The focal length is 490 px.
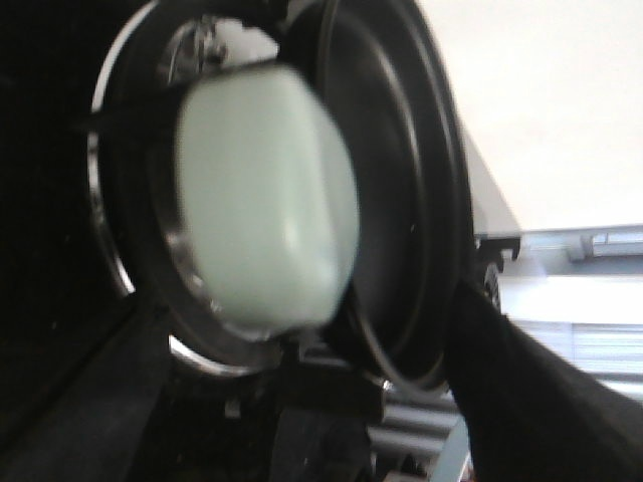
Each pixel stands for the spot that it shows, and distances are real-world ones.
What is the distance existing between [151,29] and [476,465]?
6.75 inches

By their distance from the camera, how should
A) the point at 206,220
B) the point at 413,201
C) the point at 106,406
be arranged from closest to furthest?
the point at 206,220 → the point at 106,406 → the point at 413,201

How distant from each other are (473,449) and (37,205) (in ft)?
0.456

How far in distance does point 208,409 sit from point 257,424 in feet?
0.123

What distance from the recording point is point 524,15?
0.490 metres

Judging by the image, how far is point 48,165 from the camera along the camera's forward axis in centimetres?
15.7

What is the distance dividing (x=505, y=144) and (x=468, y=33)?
27.7 cm

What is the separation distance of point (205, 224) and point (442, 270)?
0.211 metres

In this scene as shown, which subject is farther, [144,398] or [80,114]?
[80,114]

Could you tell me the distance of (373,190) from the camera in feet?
0.785

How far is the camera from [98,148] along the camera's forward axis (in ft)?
0.535

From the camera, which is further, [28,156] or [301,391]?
[301,391]

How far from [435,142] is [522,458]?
0.205 metres

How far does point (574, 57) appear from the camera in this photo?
1.782 feet

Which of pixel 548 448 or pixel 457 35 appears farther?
pixel 457 35

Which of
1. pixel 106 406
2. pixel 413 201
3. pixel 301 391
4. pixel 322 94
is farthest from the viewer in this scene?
pixel 413 201

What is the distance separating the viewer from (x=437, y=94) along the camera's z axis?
0.263 m

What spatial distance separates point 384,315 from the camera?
227 mm

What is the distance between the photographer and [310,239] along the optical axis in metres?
0.066

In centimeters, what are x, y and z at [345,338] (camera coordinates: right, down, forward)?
(0.7, 3.6, 14.6)

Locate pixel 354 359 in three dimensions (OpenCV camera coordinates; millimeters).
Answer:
(10, 45, 156)

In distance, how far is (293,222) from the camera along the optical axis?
6.4 cm

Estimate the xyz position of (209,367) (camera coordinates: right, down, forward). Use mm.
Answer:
(-46, 60, 202)
